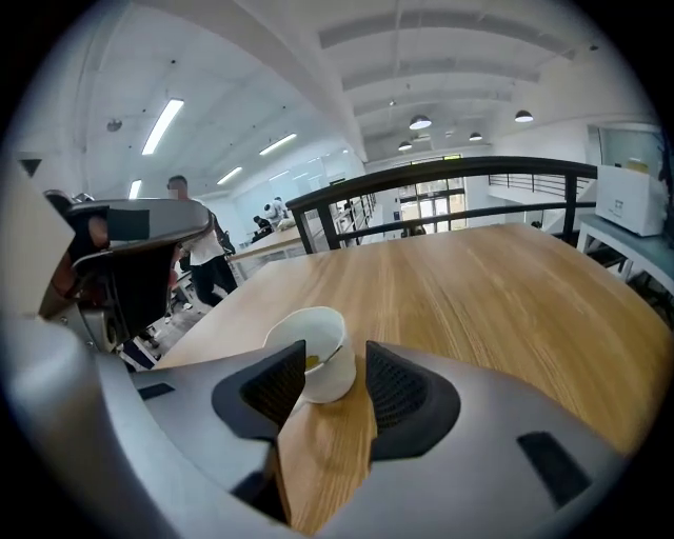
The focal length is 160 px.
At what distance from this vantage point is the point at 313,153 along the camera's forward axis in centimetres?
423.5

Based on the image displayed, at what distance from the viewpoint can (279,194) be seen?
501.7cm

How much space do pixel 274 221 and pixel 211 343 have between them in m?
4.089

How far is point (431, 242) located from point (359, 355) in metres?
0.451

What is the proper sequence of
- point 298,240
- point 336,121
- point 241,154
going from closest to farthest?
point 298,240
point 336,121
point 241,154

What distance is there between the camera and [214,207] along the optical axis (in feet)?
16.052

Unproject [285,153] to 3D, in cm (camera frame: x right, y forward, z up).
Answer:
(-161.0, 425.3, 357.7)

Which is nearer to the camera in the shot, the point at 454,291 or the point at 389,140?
the point at 454,291

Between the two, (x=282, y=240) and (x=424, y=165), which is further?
(x=282, y=240)

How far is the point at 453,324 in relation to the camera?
20.5 centimetres

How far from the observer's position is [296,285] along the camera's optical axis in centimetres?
47.7

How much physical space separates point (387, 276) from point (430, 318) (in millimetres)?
169

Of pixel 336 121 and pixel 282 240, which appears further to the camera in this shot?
pixel 336 121

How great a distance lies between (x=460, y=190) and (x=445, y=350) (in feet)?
24.440

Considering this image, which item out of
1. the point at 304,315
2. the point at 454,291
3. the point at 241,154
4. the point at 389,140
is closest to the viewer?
the point at 304,315

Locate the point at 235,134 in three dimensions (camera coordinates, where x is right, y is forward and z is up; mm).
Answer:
(-2809, 3180, 3670)

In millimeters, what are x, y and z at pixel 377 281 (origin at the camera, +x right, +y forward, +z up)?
(97, 379, -35)

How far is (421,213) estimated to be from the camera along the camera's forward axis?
5848 mm

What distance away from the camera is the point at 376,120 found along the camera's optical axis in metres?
3.931

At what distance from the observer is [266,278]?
2.000 ft

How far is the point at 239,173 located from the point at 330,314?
6.521m

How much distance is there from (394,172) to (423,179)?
4.85 inches

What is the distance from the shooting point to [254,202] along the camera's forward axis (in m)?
5.277
